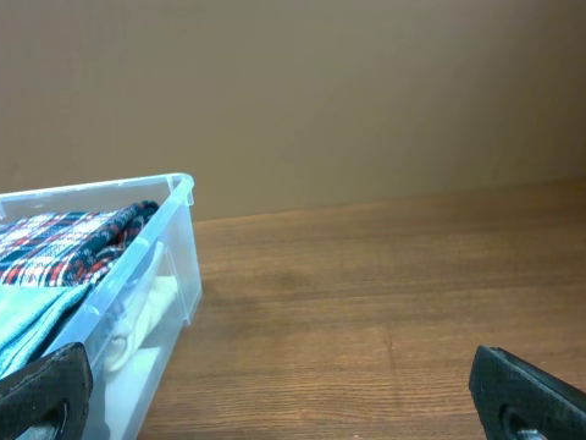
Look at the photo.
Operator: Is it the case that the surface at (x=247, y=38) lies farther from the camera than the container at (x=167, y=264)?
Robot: Yes.
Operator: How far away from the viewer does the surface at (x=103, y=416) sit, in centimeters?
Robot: 24.5 centimeters.
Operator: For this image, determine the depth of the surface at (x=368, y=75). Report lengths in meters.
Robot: 0.538 meters.
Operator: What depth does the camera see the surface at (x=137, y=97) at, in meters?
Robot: 0.553 meters.
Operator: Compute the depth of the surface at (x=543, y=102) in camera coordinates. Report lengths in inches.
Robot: 21.8 inches.
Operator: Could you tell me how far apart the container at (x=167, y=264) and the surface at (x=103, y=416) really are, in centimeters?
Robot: 13.7 centimeters.
